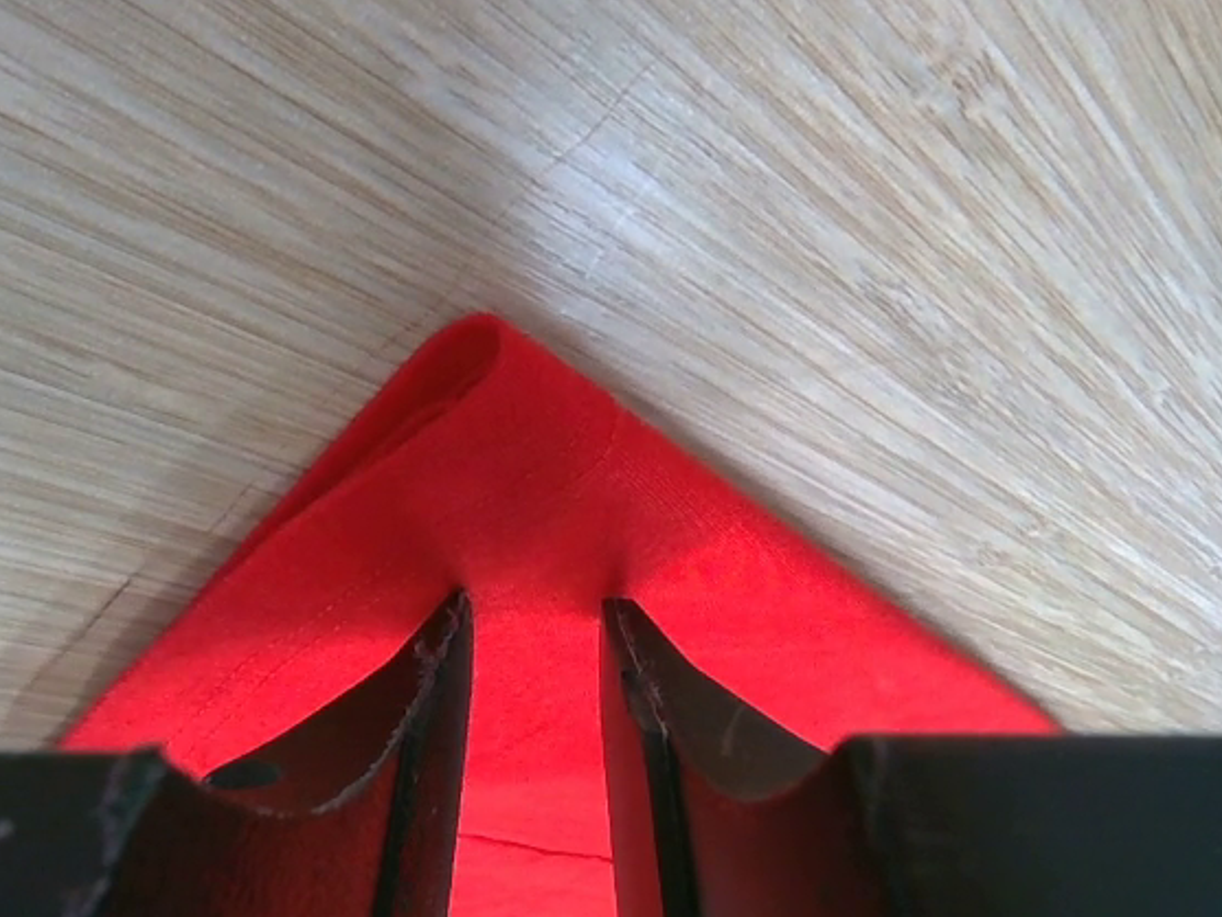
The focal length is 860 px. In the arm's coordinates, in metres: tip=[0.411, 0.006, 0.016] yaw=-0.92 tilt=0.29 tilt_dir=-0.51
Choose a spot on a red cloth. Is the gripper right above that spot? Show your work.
Red cloth: pixel (496, 474)
Going straight down, the gripper lands at: (536, 595)
Offset right in the image ≈ -0.006 m
Offset up in the image ≈ 0.030 m
Image right, in the arm's axes = (cos(yaw), sin(yaw)) = (cos(-0.92), sin(-0.92)) = (0.606, -0.796)
Image up, in the arm's axes = (-sin(yaw), cos(yaw)) = (0.796, 0.606)
Move = offset right × image right + offset up × image up = -0.006 × (0.606, -0.796) + 0.030 × (0.796, 0.606) = (0.020, 0.023) m
Goal = tip + move = (0.411, 0.006) + (0.020, 0.023) = (0.431, 0.029) m
Distance to move = √(0.020² + 0.023²) = 0.030 m
Lined up (within 0.02 m)? 0.030 ≥ 0.02, so no
